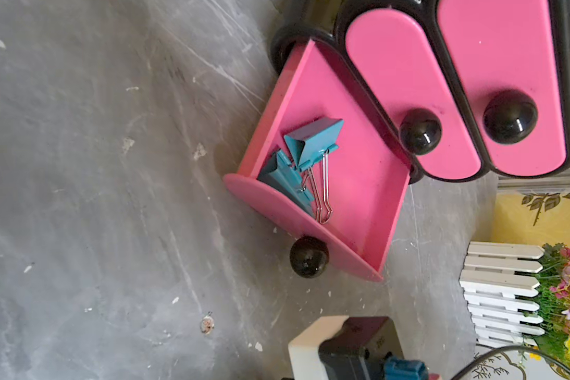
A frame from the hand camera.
For a two-finger grasp, how wide is the black knob near (512, 112)? 3.0 cm
Guess how far the black knob near (512, 112) is from the lens. 21.1 cm
